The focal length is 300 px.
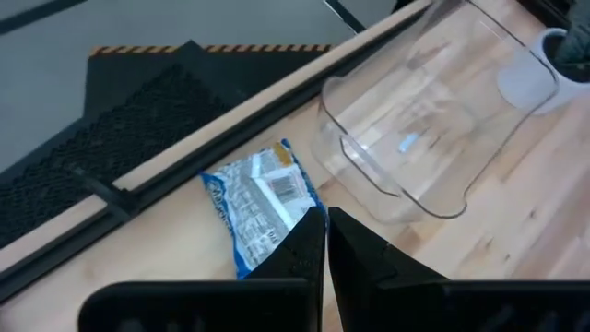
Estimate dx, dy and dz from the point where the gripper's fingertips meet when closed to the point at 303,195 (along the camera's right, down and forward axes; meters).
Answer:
(-0.004, 0.009, 0.212)

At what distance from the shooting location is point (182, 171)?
0.327 meters

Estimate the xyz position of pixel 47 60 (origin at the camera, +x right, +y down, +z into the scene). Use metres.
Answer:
(-1.072, -0.464, 1.264)

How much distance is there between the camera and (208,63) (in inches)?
28.06

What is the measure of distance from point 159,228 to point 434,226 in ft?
1.061

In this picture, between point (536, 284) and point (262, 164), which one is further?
point (262, 164)

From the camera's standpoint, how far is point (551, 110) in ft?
1.472

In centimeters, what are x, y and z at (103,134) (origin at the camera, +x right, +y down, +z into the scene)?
(-39.5, -7.0, 60.2)

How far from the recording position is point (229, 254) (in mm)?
317

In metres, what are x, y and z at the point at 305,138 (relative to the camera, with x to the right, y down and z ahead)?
(0.010, -0.038, 0.382)

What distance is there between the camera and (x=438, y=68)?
47.0cm

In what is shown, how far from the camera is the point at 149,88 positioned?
2.163ft

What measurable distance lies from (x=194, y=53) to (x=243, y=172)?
52.4 cm

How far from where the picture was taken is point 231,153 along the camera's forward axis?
0.357 metres

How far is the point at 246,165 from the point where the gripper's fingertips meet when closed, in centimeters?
22.4

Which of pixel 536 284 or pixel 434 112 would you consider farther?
pixel 434 112

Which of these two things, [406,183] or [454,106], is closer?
[406,183]

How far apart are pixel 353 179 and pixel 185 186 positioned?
200 millimetres

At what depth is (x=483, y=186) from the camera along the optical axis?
40.7 centimetres

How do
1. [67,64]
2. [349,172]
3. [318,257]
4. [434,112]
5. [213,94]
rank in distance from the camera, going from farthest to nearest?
1. [67,64]
2. [213,94]
3. [434,112]
4. [349,172]
5. [318,257]

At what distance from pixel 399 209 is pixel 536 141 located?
270mm

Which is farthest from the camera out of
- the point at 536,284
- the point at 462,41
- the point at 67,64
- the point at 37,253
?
the point at 67,64

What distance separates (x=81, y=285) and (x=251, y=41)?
1.452 m

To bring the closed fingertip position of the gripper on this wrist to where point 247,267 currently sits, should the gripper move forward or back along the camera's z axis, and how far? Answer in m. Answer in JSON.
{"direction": "forward", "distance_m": 0.177}

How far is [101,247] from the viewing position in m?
0.296

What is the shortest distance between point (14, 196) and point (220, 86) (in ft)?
1.427

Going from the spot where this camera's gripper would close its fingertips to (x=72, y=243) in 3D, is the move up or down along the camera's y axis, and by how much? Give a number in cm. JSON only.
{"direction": "down", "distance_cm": 5.2}
